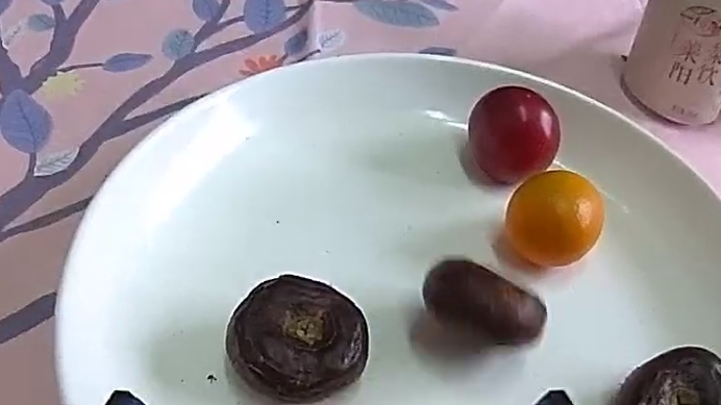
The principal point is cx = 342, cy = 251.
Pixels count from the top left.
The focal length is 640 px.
**Please provide the camera-relative position of the dark chestnut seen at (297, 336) as an (x, y, z) triple in cm, using the convention x right, y down, z forward.**
(-1.2, 2.8, 18.7)

